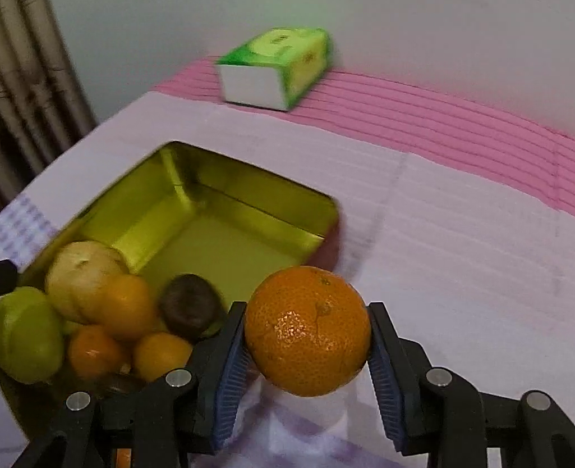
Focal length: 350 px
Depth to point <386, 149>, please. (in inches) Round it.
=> Approximately 12 in.
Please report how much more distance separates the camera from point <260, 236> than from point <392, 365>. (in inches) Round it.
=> 7 in, approximately.
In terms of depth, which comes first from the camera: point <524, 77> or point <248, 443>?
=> The closer one is point <248, 443>.
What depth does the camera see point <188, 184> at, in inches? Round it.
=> 12 in.
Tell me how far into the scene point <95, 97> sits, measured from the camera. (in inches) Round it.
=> The camera is 36 in from point <95, 97>.
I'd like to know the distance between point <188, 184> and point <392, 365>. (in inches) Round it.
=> About 11 in apart.
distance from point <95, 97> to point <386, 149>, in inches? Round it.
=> Roughly 39 in.
